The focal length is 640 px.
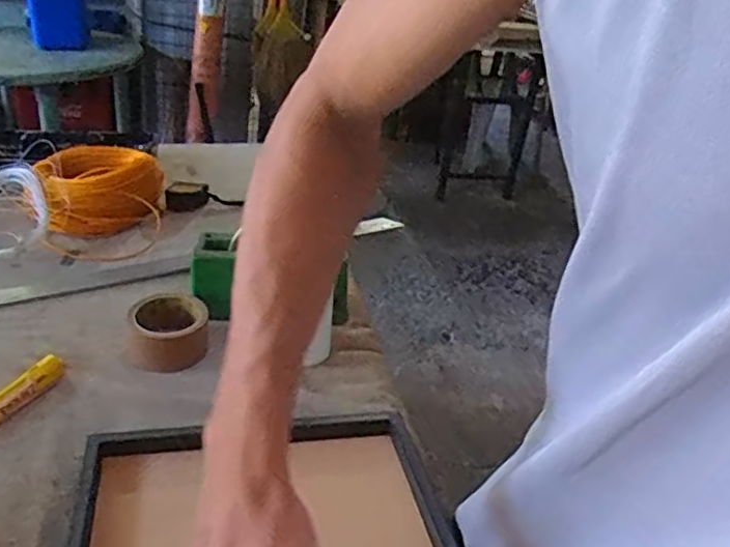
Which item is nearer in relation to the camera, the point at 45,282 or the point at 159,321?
the point at 159,321

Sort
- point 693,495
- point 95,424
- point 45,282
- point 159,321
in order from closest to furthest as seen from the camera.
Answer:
point 693,495 < point 95,424 < point 159,321 < point 45,282

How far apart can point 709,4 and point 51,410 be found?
68.0 centimetres

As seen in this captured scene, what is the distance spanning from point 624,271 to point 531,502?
0.550 ft

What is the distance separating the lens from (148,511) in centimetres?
55.9

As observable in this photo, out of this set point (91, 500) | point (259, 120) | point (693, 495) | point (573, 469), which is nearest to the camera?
point (693, 495)

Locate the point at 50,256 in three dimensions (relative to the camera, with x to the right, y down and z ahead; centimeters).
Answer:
(-48.2, -2.5, 93.2)

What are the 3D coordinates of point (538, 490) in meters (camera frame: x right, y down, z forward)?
(0.084, 0.107, 0.344)

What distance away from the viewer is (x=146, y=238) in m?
1.01

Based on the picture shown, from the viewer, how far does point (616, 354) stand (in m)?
0.27

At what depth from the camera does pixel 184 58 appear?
8.624 feet

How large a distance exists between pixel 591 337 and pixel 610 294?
0.04 metres

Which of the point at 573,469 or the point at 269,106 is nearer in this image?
the point at 573,469

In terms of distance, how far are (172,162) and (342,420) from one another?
0.87 m

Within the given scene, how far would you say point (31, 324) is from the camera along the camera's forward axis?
0.79 m

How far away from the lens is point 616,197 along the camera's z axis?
8.86 inches

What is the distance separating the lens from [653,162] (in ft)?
0.67

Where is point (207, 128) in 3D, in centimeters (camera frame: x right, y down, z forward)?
(-65.9, -60.4, 258.7)

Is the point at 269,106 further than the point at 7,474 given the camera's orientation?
Yes

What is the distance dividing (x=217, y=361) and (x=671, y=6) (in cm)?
65.2

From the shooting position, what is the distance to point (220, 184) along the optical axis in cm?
127.0

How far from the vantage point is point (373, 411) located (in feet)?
2.32

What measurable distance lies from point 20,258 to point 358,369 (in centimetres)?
54.6
